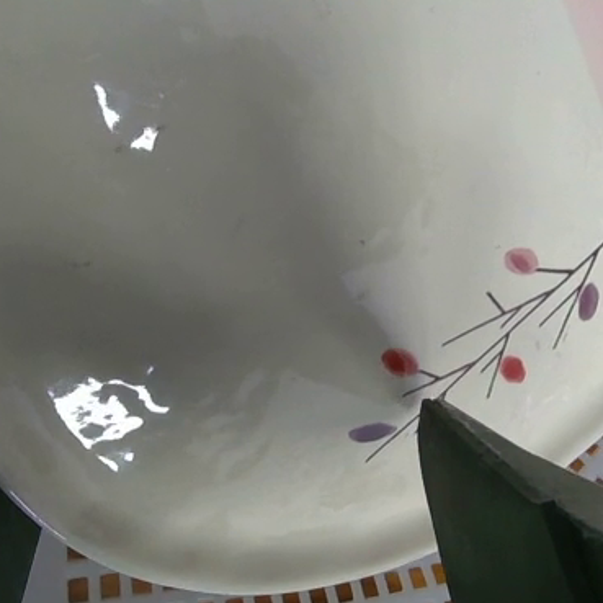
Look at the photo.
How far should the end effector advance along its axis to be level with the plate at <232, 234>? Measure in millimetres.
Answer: ~6 millimetres
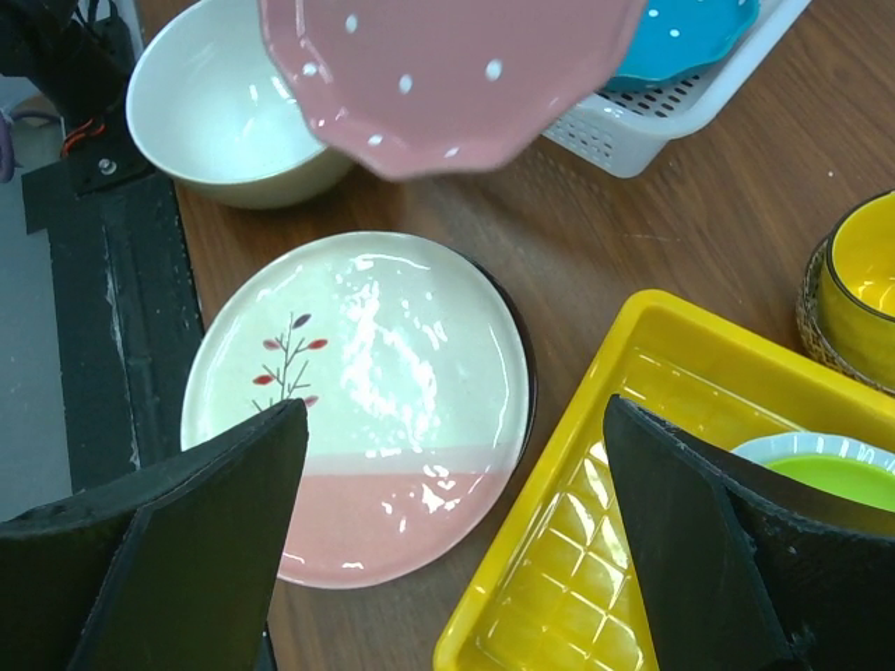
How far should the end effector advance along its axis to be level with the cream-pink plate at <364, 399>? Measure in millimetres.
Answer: ~98 millimetres
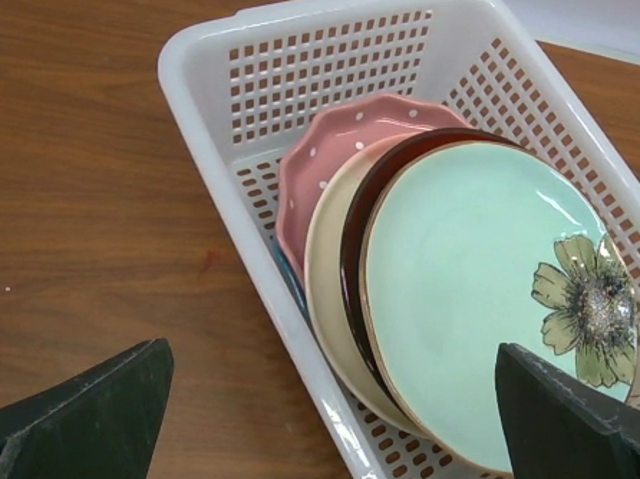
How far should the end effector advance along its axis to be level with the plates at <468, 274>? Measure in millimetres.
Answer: ~135 millimetres
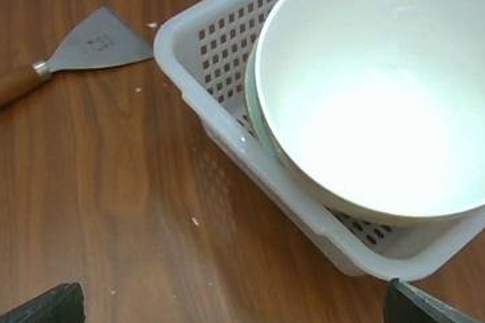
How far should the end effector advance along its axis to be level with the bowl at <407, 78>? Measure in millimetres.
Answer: ~241 millimetres
